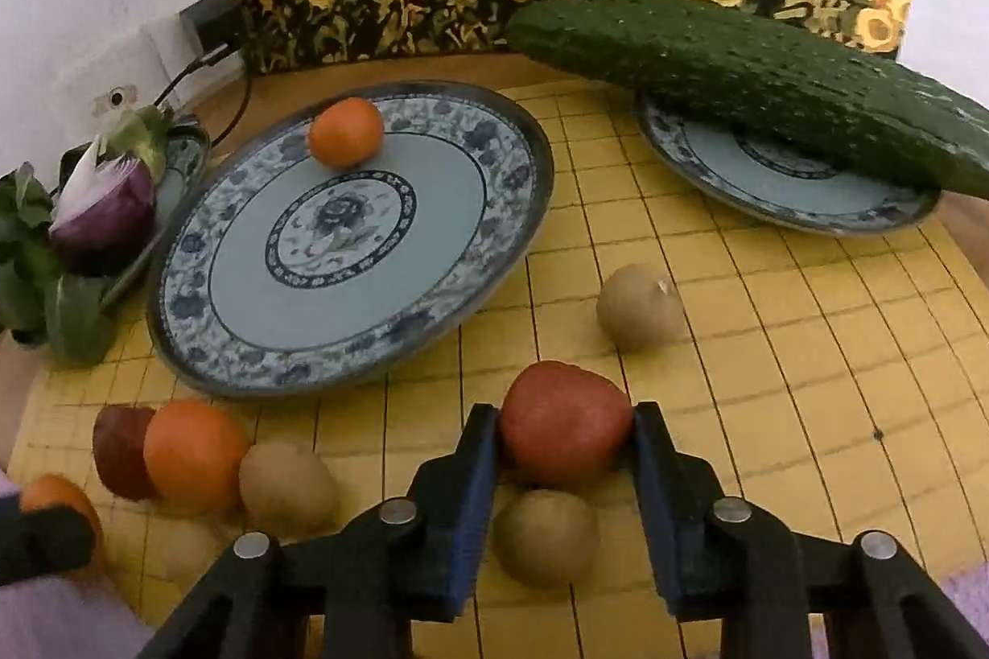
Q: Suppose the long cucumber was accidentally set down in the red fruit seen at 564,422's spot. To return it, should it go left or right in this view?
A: right
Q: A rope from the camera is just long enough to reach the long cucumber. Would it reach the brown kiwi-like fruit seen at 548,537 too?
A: yes
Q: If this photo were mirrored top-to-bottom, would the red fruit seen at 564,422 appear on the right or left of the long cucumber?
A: left
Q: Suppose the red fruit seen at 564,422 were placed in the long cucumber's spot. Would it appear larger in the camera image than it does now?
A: no
